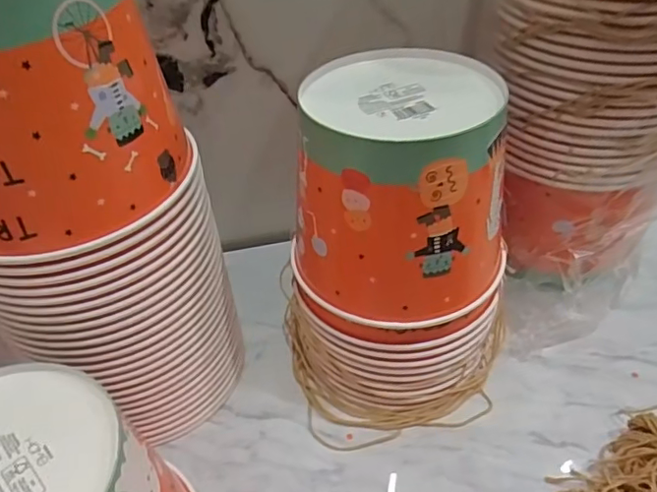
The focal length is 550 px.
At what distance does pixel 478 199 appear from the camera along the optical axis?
1.112 ft

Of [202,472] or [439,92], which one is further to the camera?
[202,472]

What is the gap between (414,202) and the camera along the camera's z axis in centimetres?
32.1

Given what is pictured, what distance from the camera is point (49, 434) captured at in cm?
29.3

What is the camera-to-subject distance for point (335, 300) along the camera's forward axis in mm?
384

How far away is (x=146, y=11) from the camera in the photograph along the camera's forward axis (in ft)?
1.43

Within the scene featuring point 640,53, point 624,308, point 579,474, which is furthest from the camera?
point 624,308

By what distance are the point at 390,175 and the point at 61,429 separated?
0.744 ft

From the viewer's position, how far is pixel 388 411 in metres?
0.44

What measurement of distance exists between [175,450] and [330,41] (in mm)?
364

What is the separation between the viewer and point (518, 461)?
1.335 feet

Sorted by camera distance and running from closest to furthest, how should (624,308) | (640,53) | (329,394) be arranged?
(640,53) < (329,394) < (624,308)

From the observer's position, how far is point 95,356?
13.79 inches

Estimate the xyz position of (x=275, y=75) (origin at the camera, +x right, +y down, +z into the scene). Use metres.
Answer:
(-0.047, -0.151, 0.488)

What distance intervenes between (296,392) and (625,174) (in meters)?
0.31

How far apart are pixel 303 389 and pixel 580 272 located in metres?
0.25

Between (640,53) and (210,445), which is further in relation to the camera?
(210,445)

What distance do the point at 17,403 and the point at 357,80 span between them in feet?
0.96

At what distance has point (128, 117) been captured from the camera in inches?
11.54

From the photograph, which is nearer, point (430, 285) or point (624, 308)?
point (430, 285)

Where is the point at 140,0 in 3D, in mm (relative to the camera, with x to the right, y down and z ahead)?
(-147, -192, 431)

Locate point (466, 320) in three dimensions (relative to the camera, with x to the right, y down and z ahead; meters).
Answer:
(0.100, 0.054, 0.400)

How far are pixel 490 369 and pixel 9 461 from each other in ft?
1.13
